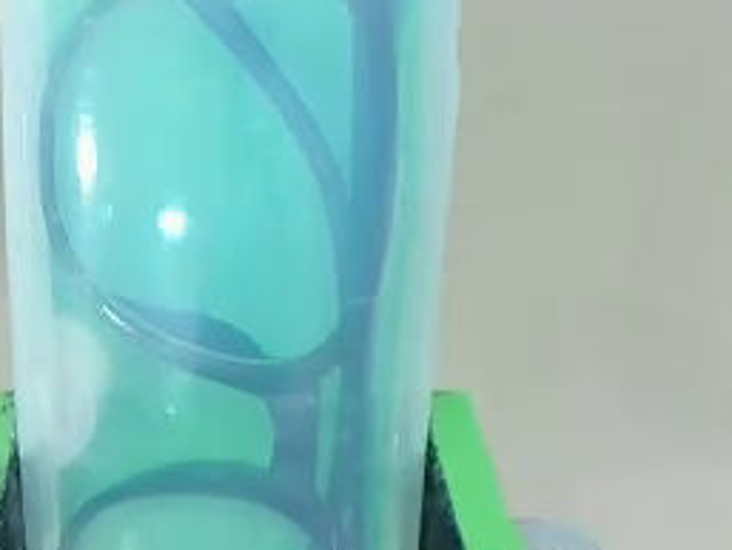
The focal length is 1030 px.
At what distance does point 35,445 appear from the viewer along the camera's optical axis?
0.13 meters

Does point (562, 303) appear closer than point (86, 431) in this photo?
No

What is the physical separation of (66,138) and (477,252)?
0.490 ft

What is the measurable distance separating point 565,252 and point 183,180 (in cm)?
15.5

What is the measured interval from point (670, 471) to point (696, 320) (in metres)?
0.05

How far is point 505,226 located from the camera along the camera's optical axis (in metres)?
0.26

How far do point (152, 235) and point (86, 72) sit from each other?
0.072 feet

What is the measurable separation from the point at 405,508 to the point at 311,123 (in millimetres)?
55

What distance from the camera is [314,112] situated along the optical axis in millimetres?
126

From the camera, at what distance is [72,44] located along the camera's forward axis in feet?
0.40

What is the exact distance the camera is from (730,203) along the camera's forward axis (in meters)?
0.26

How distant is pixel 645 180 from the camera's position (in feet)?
0.84

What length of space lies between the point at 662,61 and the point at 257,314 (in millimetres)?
159

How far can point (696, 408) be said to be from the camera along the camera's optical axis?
0.926ft

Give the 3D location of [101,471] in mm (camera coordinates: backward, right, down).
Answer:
(-132, -35, 27)

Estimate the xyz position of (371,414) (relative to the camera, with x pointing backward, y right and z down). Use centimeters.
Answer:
(-13.5, 0.1, 1.9)

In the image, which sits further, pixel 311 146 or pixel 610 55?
pixel 610 55

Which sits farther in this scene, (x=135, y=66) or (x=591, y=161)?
(x=591, y=161)

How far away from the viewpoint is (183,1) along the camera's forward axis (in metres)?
0.12

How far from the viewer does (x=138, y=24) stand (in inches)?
4.74

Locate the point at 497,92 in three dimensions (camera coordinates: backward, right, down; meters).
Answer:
(-0.245, 0.032, -0.044)
